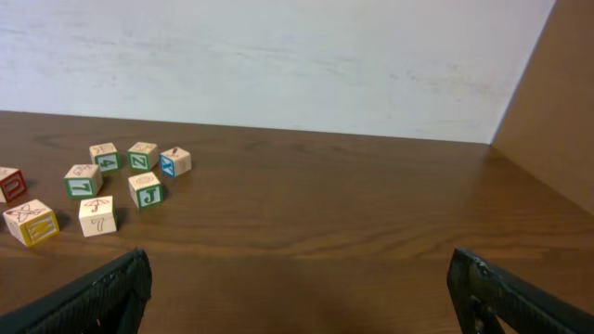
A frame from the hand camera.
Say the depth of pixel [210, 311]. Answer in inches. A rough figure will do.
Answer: 10
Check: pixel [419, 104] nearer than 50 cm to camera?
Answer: No.
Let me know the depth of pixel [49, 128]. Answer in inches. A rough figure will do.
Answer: 20
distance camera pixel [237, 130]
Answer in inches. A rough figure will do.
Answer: 23
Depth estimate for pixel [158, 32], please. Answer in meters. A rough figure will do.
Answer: 0.50
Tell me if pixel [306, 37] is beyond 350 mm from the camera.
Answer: Yes.
